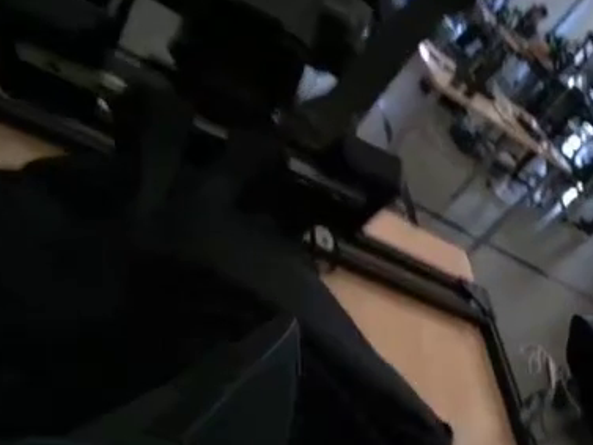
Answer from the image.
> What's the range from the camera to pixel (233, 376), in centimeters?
approx. 7.5 centimeters
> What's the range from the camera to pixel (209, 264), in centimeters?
approx. 22.5 centimeters
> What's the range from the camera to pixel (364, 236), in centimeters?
approx. 76.4 centimeters
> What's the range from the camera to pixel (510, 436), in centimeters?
approx. 61.0 centimeters
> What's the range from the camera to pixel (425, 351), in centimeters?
approx. 65.0 centimeters
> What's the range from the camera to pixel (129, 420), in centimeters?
approx. 6.5 centimeters
